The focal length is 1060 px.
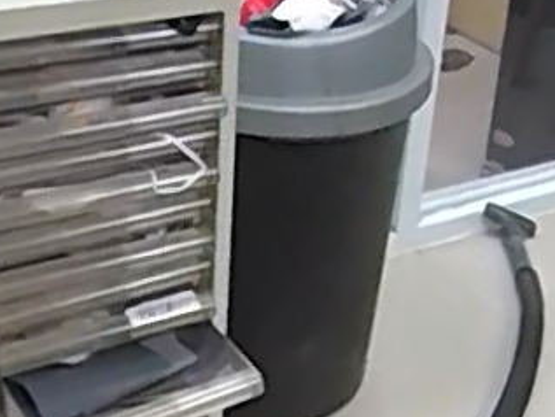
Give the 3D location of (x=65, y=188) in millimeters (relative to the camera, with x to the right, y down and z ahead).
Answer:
(-204, -20, 1024)

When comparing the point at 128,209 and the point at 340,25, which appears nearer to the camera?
the point at 128,209

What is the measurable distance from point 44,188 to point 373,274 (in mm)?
640

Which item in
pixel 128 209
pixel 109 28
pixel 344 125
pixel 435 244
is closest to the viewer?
pixel 109 28

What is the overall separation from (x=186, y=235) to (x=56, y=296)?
0.145m

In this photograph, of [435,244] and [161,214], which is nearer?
[161,214]

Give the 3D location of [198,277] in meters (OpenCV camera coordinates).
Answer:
(-0.084, 0.073, 1.145)

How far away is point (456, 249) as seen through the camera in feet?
6.274

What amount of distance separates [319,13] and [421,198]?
28.93 inches

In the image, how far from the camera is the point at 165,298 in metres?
1.130

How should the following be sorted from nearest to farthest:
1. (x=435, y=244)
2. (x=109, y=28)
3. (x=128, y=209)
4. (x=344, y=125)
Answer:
(x=109, y=28), (x=128, y=209), (x=344, y=125), (x=435, y=244)

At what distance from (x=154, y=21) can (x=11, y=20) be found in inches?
5.33

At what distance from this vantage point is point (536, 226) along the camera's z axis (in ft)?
6.369

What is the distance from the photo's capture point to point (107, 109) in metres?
1.007

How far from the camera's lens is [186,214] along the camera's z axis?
1.101m

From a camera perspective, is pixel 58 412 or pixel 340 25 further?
pixel 340 25

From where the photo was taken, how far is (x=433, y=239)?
6.401ft

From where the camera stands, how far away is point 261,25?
3.929 ft

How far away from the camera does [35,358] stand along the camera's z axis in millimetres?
1125

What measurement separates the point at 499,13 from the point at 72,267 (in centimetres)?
193.6

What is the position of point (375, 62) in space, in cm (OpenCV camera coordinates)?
(11.3, -16.8, 120.7)

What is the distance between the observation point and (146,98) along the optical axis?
1023mm

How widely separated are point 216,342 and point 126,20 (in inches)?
15.83
